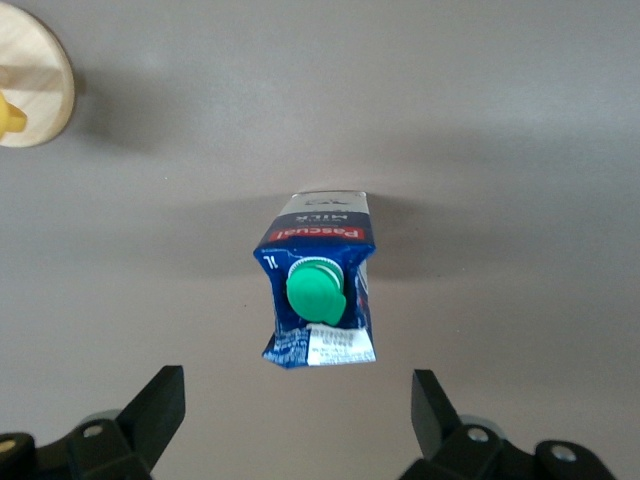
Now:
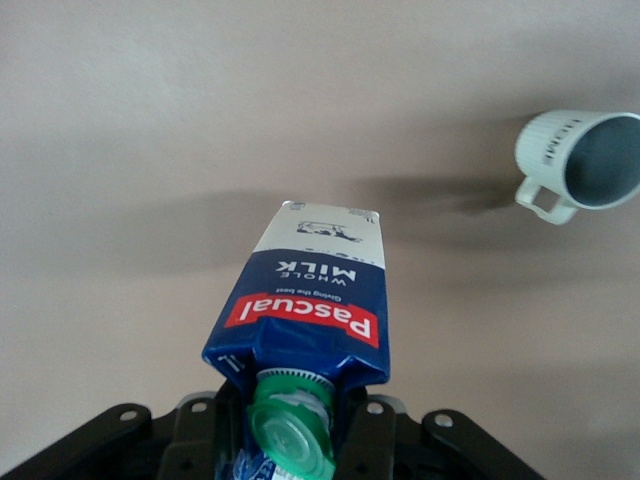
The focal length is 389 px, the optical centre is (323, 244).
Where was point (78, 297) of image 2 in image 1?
[249, 392]
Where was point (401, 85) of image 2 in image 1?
out of view
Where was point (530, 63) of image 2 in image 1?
out of view
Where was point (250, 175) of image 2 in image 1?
[473, 288]
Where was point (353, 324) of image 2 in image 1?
moved
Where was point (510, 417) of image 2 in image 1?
out of view
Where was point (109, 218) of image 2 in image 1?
hidden
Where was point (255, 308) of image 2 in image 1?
moved
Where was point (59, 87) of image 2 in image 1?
[298, 185]
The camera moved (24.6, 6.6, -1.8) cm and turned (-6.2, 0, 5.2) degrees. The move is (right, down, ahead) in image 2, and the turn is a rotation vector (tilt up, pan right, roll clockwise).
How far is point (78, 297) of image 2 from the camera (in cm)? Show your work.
Match in image 1: (249, 392)
Lens distortion: small
Without the rotation = (249, 392) rotated by (6.2, 0, -5.2) degrees = (263, 351)
Shift in x = 263 - 78 = 185 px
Pixels from centre = 263 - 323 = -60 px
Depth = (focal length * move right - pixels from centre * move ahead) / shift = (389 * 24.6 - (-60) * (-1.8)) / 185 = (9569.4 - 108) / 185 = 9461.4 / 185 = 51.1 cm
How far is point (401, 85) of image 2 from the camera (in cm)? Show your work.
Match in image 1: out of view, so can't triangulate
Depth ≈ 39.8 cm
